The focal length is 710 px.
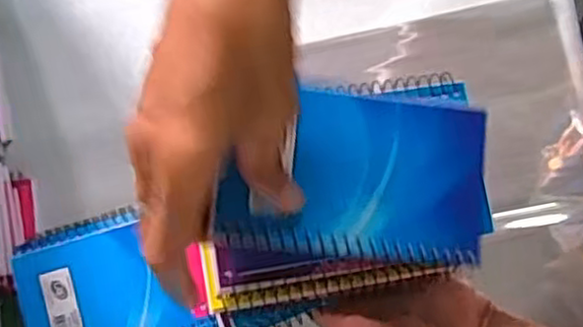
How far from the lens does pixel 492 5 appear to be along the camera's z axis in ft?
1.762

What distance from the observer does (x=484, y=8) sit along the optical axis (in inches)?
21.12

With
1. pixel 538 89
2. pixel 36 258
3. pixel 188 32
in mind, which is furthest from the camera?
pixel 538 89

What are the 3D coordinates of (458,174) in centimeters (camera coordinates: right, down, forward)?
(8.3, 0.6, 34.6)

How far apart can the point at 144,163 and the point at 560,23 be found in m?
0.370

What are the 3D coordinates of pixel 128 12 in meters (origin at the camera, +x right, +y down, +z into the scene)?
(-0.125, -0.117, 0.564)

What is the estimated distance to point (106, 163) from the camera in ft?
1.815

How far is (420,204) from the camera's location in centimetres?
33.9

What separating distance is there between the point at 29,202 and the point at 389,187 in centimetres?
31.6

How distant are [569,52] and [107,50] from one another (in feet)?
1.161

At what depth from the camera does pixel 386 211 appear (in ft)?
1.096

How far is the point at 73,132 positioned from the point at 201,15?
33.4cm

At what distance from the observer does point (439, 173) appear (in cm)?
34.4

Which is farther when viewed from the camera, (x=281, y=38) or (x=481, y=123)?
(x=481, y=123)

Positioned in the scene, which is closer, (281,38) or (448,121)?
(281,38)

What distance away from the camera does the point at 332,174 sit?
0.333 m

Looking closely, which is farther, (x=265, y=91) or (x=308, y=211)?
(x=308, y=211)

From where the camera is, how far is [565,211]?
0.501 meters

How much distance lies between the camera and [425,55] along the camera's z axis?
0.538 m

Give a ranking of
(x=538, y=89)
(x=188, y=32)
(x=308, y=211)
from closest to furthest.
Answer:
(x=188, y=32), (x=308, y=211), (x=538, y=89)

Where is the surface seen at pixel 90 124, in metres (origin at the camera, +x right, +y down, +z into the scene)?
(-0.153, -0.030, 0.559)

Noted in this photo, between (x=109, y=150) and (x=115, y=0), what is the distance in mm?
117

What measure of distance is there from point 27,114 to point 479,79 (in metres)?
0.349
